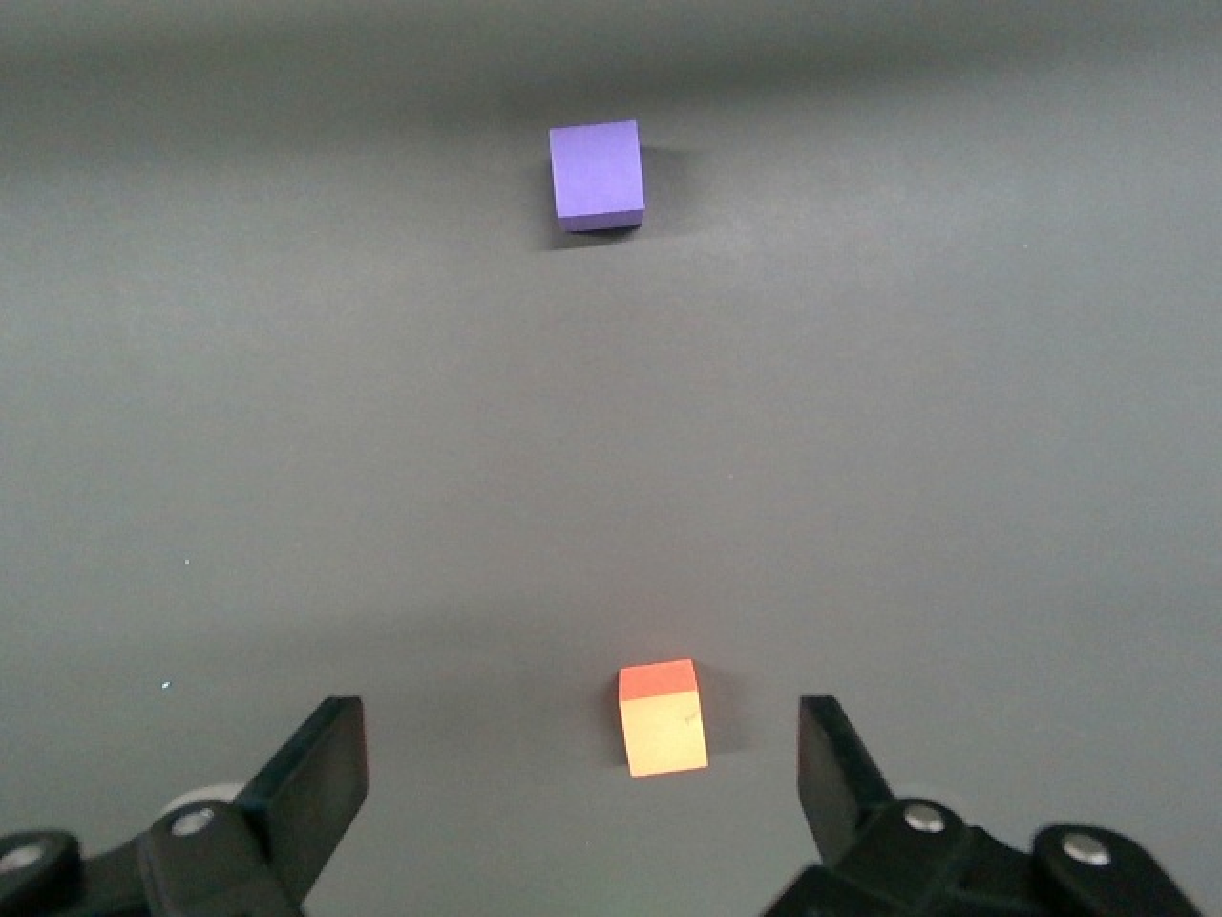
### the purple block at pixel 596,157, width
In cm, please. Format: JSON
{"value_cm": 6.0}

